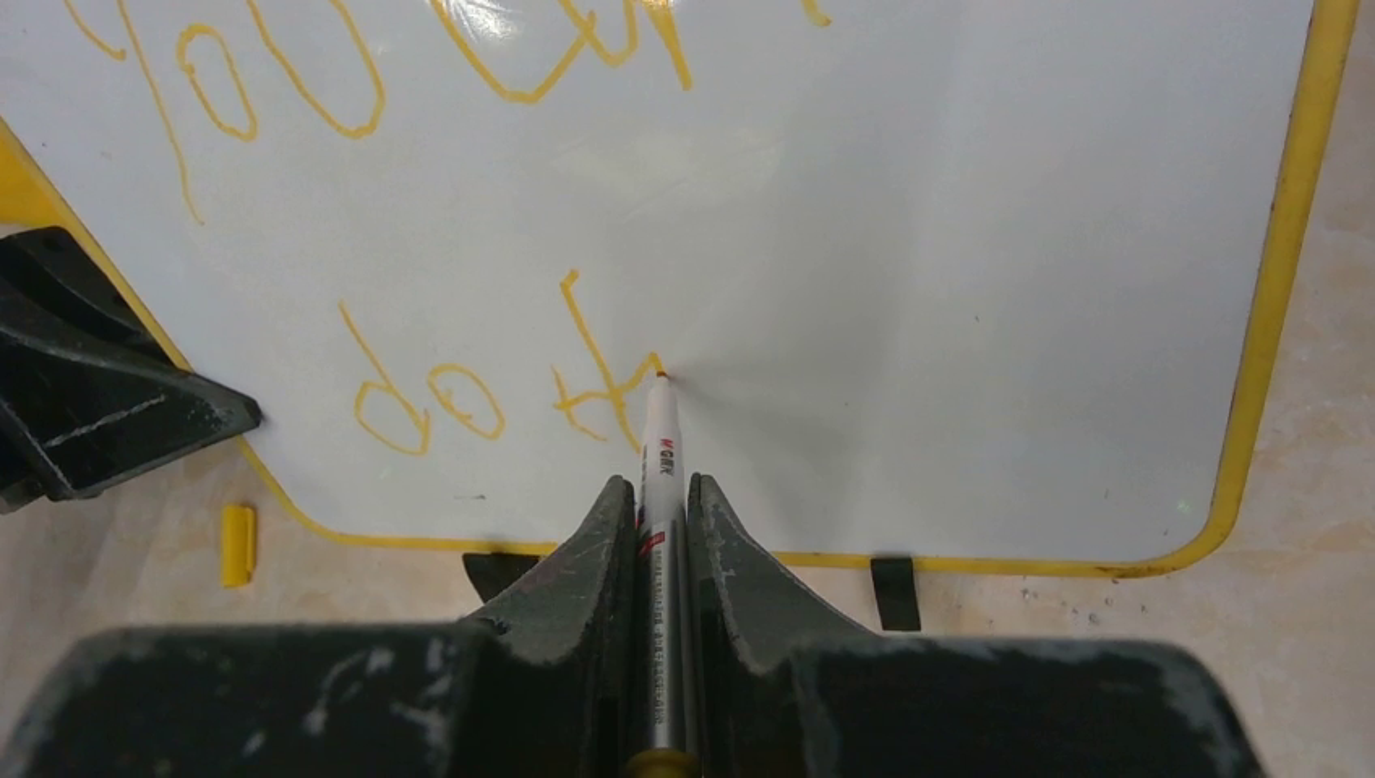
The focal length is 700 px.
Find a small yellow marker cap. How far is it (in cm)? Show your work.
Position in the image: (240, 517)
Opposite edges: (238, 506), (238, 585)
Span in the image = 585 - 506 = 79 px
Physical span ~ 4.0 cm
Distance from the camera = focal length * physical span / span in the image = 700 * 4.0 / 79 = 35.4 cm
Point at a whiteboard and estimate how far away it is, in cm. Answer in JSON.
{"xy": [895, 211], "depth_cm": 15.9}
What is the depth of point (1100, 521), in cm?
19.2
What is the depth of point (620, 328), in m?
0.201
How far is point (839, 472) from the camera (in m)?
0.210
